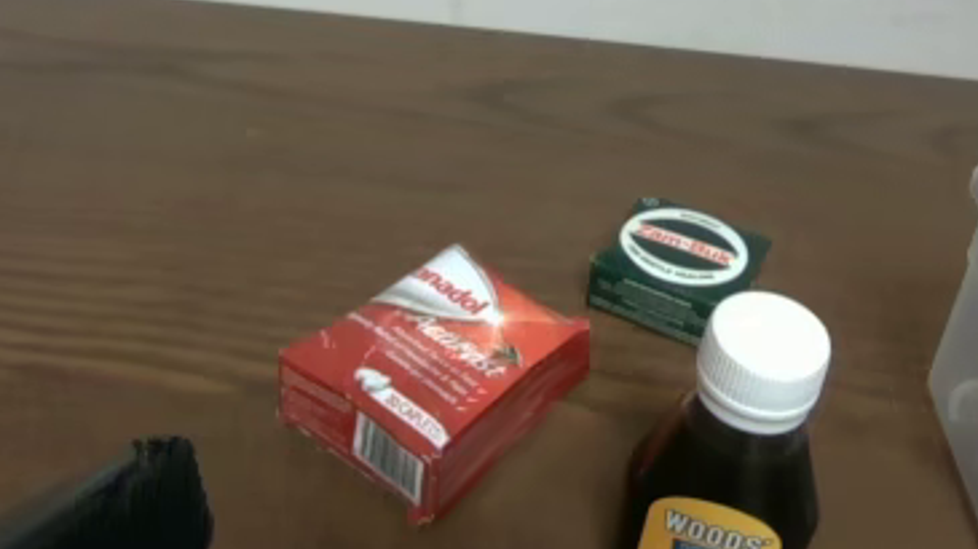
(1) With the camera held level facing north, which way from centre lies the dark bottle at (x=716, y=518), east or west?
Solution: east
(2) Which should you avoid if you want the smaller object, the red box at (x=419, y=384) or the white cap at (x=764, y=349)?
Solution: the red box
